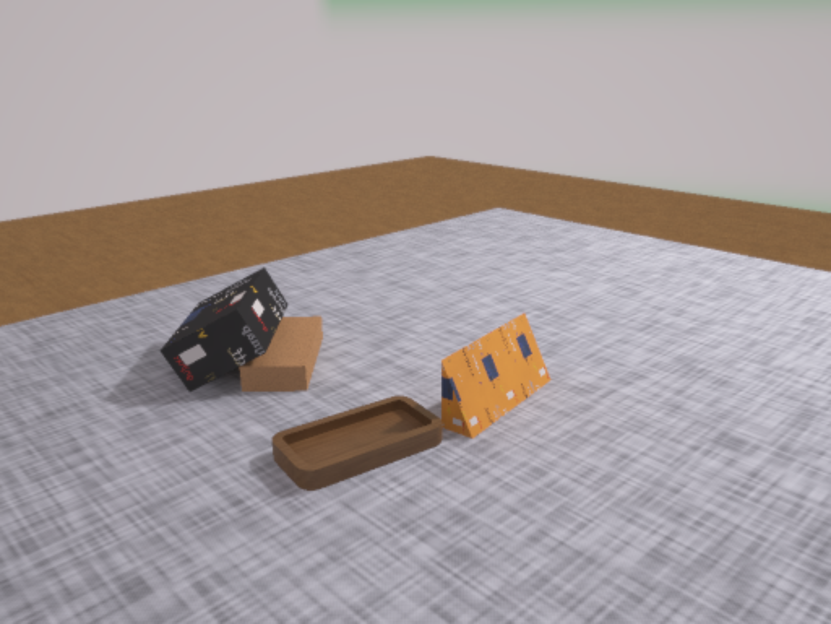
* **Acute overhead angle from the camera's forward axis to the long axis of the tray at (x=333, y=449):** 56°
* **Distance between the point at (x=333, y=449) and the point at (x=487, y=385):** 5in
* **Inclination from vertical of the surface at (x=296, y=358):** 89°
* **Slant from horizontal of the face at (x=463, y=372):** 63°
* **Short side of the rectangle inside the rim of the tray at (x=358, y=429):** 2in
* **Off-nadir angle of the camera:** 70°
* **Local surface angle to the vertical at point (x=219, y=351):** 0°
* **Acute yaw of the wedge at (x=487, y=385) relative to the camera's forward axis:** 38°
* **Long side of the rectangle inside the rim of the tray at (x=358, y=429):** 4in
